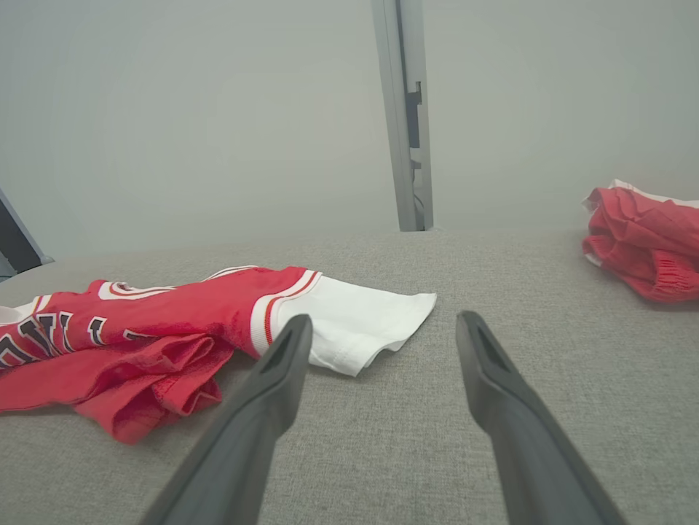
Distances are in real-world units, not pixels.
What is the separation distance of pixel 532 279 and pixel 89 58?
0.84 metres

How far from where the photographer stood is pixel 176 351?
0.672 ft

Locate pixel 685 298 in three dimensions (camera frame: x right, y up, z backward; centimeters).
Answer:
(21.5, -2.2, -20.9)

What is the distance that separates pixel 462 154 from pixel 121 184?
720 mm

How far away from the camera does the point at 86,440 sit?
21.7 cm

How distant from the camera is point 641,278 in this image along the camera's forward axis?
24.1cm

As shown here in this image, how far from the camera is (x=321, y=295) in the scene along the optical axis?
284 mm

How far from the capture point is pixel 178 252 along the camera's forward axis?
0.49 metres

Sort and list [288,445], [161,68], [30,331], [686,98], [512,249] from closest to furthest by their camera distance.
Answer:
[288,445] → [30,331] → [512,249] → [686,98] → [161,68]

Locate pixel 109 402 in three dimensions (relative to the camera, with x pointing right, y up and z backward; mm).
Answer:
(-121, -71, -184)

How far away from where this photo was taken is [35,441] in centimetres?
22.5

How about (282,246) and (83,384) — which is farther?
(282,246)

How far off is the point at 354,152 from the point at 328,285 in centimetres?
43.6

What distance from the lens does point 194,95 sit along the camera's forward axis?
27.42 inches

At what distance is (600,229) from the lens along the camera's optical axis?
0.29m

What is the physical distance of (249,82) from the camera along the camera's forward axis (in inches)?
26.02

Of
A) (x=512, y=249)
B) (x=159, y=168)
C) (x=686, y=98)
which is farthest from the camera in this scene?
(x=159, y=168)

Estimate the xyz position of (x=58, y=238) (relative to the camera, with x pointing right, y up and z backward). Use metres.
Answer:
(-0.733, 0.060, -0.959)

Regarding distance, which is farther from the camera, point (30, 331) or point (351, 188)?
point (351, 188)

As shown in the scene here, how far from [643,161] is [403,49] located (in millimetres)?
432

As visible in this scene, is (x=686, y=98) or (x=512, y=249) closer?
(x=512, y=249)

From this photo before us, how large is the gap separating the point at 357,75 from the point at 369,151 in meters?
0.12

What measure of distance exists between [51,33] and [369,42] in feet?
1.93
